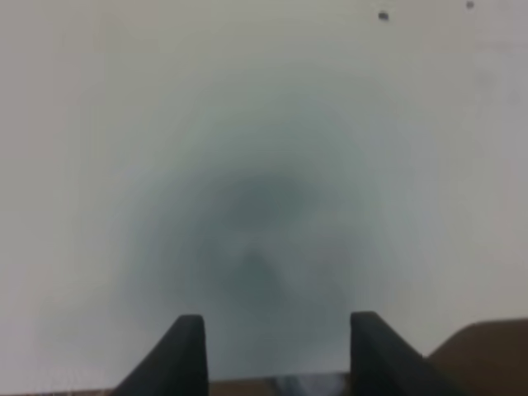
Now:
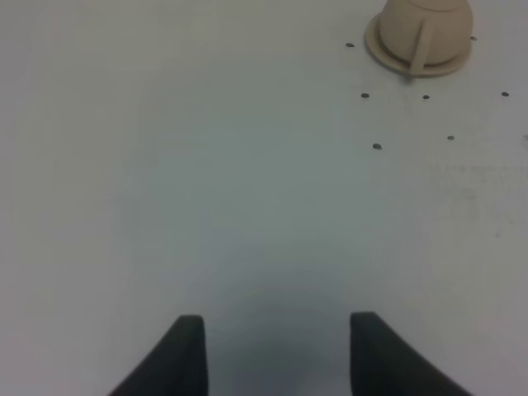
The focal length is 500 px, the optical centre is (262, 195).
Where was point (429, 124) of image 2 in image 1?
out of view
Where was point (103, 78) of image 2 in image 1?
out of view
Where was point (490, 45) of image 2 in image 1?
out of view
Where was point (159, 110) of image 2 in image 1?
out of view
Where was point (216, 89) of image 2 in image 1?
out of view
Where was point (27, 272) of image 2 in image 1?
out of view
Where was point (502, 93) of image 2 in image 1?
out of view
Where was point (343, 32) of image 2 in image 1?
out of view
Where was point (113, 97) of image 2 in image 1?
out of view
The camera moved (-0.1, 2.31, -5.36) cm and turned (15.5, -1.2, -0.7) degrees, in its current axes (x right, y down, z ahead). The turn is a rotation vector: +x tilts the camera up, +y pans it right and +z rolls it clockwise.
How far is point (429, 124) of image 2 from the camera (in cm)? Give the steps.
In image 1: out of view, so can't triangulate
Estimated depth ≈ 42.6 cm
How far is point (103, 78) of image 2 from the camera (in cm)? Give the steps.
In image 1: out of view, so can't triangulate
Estimated depth ≈ 45.8 cm
